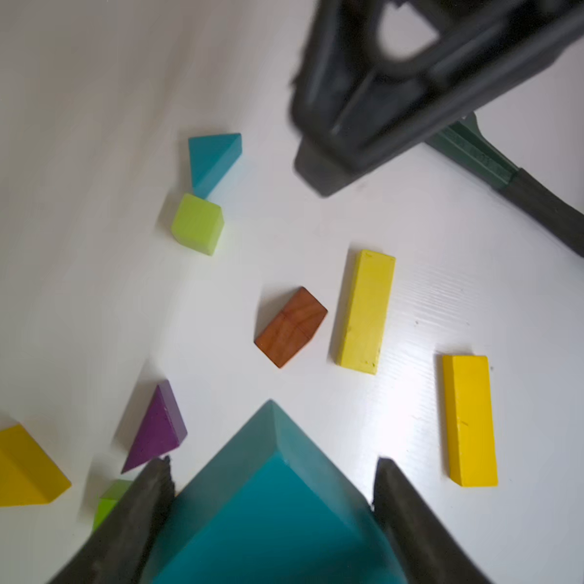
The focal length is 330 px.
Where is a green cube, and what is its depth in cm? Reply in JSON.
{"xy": [197, 224], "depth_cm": 23.9}
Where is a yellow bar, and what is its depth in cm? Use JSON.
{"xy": [372, 281], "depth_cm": 25.6}
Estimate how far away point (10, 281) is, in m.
0.249
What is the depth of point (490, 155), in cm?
27.9
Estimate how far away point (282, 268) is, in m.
0.266
